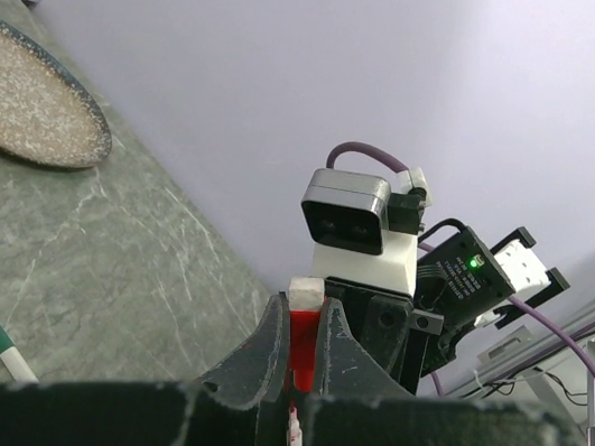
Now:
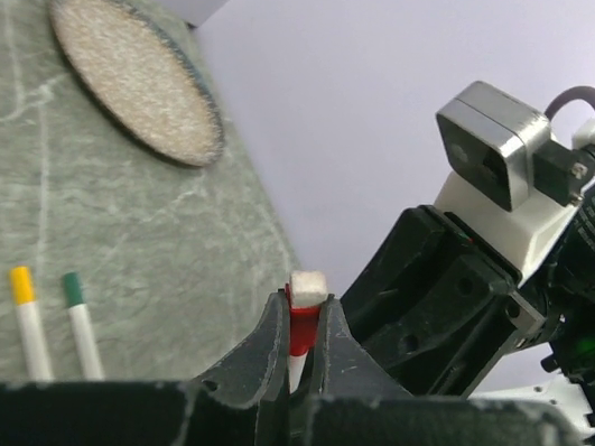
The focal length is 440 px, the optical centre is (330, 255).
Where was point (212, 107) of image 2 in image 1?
[84, 95]
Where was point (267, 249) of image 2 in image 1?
[186, 231]
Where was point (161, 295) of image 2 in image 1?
[92, 311]
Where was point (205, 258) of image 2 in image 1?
[125, 260]
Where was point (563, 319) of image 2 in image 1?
moved
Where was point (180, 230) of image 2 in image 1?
[91, 239]
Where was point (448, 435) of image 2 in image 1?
on the gripper
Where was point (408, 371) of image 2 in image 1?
hidden
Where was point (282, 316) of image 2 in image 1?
on the gripper
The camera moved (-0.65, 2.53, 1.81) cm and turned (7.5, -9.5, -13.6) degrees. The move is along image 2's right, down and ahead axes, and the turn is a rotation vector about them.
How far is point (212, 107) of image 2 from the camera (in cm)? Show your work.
In image 1: (84, 95)
Lens distortion: small
With the camera's turn undone = (84, 95) rotated by (-7.5, 9.5, 13.6) degrees = (212, 126)
Disparity in y = 126 − 107 = 19 px
Pixels from centre = 126 − 255 = -129 px
Depth = (focal length × move down − pixels from centre × move ahead) ÷ disparity = (440 × 2.53 − (-129) × 1.81) ÷ 19 = (1113.2 − (-233.49)) ÷ 19 = 1346.69 ÷ 19 = 70.9 cm
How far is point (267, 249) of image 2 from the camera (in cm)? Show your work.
In image 1: (186, 231)
Lens distortion: small
With the camera's turn undone = (186, 231) rotated by (-7.5, 9.5, 13.6) degrees = (266, 265)
Disparity in y = 265 − 249 = 16 px
Pixels from centre = 265 − 255 = 10 px
Depth = (focal length × move down − pixels from centre × move ahead) ÷ disparity = (440 × 2.53 − 10 × 1.81) ÷ 16 = (1113.2 − 18.1) ÷ 16 = 1095.1 ÷ 16 = 68.4 cm
